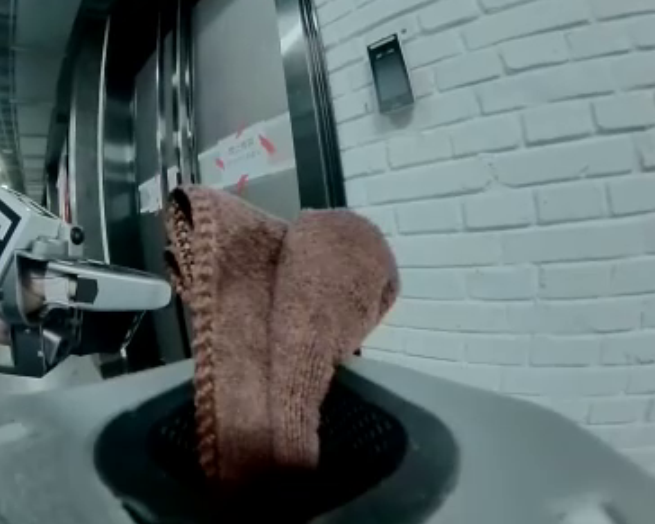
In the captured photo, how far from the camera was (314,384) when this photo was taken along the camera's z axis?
7.6cm

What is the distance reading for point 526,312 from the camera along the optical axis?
1.477 ft

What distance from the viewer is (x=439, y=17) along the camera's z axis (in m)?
0.390

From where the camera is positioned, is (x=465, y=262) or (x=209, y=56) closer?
(x=465, y=262)

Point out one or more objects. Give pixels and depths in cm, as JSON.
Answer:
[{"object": "cloth", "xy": [278, 317], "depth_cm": 7.5}]

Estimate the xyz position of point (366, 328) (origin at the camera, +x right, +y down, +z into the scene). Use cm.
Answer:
(1.2, 2.0, 8.4)

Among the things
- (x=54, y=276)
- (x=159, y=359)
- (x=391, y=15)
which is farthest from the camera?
(x=159, y=359)

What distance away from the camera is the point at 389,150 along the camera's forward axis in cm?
51.8

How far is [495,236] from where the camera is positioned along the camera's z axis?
45.5cm

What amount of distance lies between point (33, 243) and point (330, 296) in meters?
0.264

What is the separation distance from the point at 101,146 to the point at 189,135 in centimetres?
125.3

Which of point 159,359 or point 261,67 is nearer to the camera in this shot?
point 261,67

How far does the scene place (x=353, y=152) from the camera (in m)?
0.559

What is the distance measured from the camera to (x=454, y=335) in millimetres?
529

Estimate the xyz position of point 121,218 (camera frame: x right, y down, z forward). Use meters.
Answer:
(-1.661, -0.296, 1.804)

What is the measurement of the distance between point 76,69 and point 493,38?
3.132 m

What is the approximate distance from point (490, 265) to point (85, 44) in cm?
339.9

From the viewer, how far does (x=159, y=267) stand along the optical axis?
1.705 m
